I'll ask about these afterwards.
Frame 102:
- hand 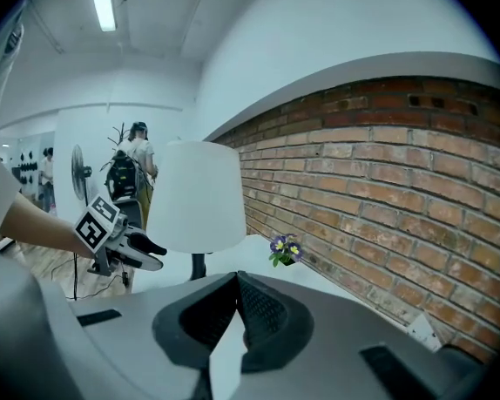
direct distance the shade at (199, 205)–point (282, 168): 51.1 centimeters
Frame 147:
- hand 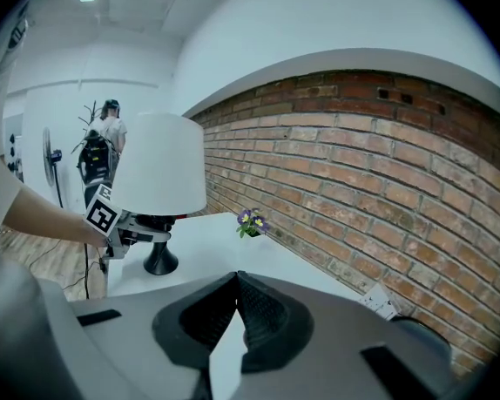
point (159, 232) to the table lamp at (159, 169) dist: 14.7 centimeters
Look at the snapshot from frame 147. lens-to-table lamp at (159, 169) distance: 19.2 centimeters
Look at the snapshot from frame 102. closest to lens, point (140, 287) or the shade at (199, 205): The shade at (199, 205)
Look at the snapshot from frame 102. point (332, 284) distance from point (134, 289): 62.8 centimeters
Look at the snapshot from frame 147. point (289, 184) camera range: 51.5 centimeters
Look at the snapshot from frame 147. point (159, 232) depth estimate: 25.1 centimeters
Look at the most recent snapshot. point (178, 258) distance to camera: 35.5 centimeters
